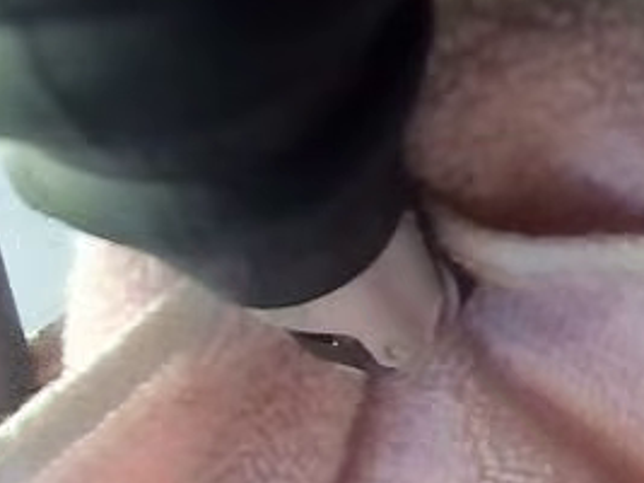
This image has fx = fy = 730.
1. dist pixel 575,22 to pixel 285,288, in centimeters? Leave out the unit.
5.4
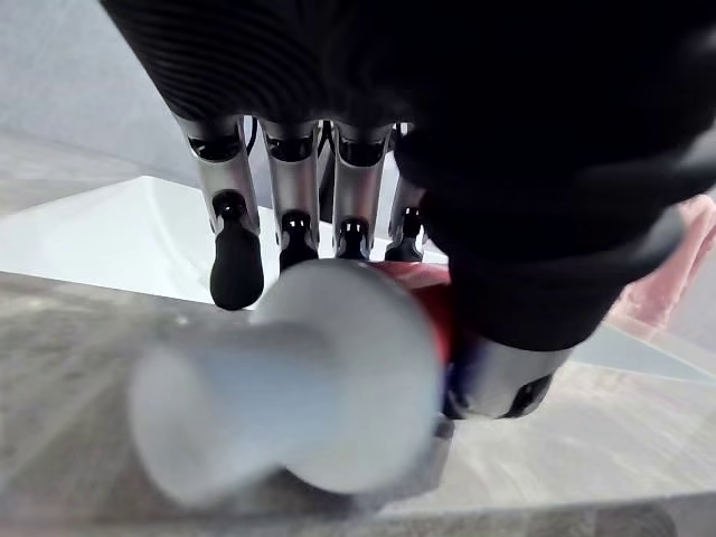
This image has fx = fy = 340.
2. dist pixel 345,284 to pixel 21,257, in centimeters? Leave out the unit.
18.2
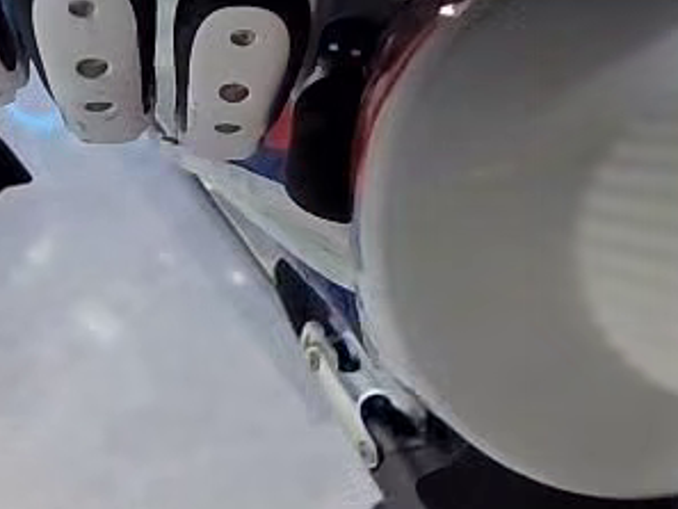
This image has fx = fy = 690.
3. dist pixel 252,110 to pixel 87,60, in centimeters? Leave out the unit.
2.7
